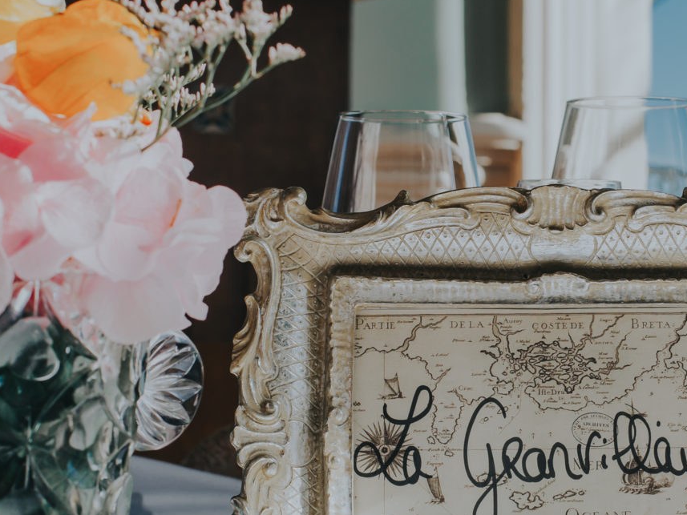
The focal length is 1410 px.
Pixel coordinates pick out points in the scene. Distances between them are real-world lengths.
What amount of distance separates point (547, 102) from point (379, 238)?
1824 mm

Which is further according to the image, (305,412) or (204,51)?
(305,412)

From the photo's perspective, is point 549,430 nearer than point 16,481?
No

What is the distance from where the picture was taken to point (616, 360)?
25.3 inches

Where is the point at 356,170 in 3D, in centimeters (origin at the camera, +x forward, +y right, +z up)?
(70, 1, 4)

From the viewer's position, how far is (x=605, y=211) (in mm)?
643

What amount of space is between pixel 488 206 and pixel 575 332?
71 millimetres

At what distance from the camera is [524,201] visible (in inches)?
25.5

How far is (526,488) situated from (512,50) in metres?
1.87

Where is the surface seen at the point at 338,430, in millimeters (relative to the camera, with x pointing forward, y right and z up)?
(637, -2, -78)

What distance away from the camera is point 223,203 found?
1.69ft

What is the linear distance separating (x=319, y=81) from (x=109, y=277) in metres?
1.25

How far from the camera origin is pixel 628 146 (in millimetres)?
675

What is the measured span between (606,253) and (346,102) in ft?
3.64

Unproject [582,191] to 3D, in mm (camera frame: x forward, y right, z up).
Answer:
(648, 111, 31)

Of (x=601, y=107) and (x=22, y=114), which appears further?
(x=601, y=107)

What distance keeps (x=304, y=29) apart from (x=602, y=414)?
1.16m

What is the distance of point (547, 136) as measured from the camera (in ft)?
7.99

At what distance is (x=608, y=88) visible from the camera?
2512 millimetres

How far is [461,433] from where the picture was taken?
64cm

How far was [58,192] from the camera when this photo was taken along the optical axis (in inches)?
18.3
